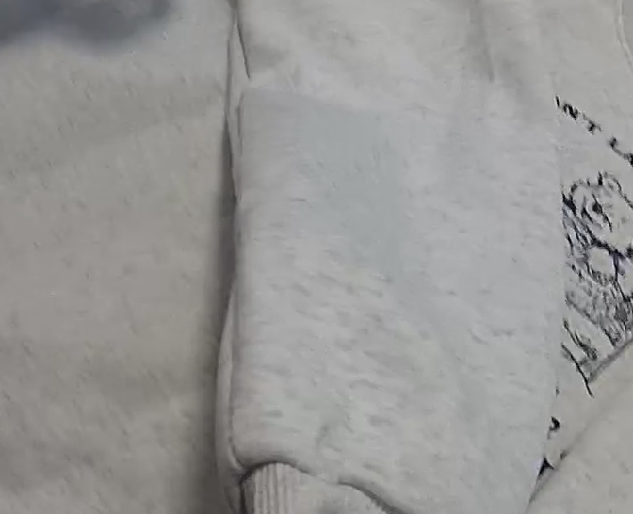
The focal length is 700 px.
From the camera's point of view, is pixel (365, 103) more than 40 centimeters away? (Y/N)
N
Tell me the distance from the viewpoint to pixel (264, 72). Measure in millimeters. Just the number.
332
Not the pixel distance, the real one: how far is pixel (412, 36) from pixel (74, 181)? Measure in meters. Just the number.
0.19
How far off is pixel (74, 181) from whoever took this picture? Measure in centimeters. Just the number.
31
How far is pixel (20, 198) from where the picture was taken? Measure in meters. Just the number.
0.30
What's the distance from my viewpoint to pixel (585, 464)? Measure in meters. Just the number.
0.25
